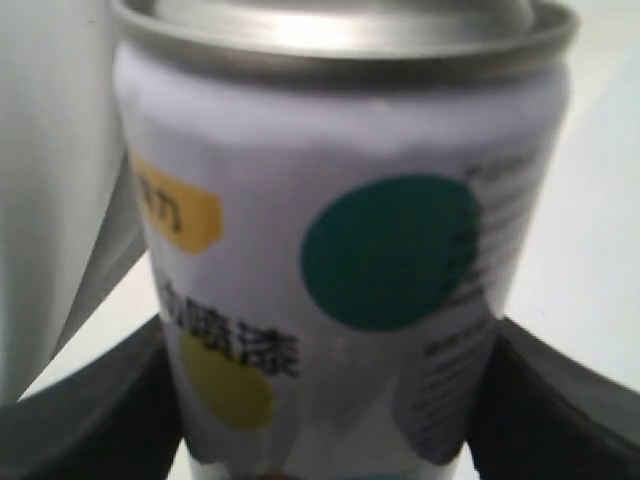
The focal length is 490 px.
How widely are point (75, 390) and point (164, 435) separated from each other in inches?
1.03

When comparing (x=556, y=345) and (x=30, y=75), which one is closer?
(x=556, y=345)

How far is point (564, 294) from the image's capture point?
267mm

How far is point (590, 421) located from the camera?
7.0cm

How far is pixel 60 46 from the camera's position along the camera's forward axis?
23.71 inches

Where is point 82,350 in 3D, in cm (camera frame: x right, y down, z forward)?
(-21.9, 12.3, 46.2)

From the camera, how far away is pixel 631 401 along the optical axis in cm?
7.4

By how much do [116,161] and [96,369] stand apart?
0.691 meters

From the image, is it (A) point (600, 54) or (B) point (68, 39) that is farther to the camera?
(B) point (68, 39)

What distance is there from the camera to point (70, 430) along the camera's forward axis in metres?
0.068

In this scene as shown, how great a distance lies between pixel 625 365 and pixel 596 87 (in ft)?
0.545

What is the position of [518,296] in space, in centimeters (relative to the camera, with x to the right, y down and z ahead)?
(11.3, 4.4, 27.8)

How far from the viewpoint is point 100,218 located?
75.1 centimetres

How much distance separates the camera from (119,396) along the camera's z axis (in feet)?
0.254

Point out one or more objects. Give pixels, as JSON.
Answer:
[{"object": "spray can", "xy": [340, 201]}]

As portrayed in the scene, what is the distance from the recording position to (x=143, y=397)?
0.278ft

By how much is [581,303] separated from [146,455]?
0.790ft

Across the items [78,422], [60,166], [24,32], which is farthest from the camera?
[60,166]
